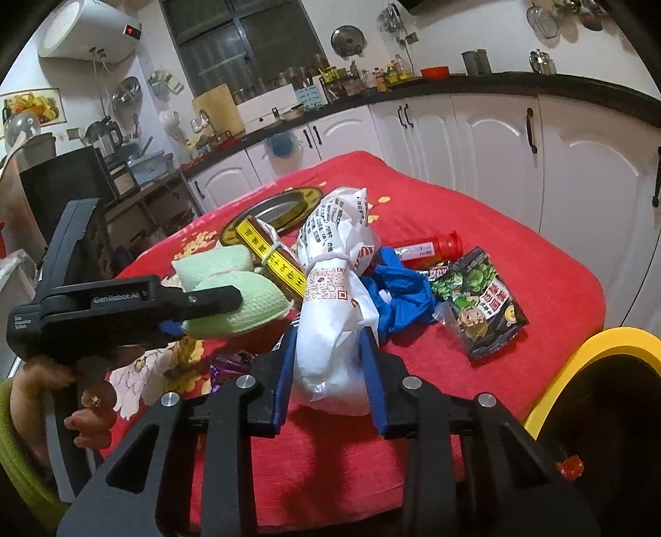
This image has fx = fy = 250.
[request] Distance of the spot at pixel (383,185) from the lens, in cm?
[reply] 37.6cm
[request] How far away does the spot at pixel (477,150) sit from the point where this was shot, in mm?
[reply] 711mm
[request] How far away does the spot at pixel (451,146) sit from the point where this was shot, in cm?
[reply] 84.9cm
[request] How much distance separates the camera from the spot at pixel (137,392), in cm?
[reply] 19.5cm
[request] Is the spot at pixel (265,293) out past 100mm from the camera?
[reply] yes
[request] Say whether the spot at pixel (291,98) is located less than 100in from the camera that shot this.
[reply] yes
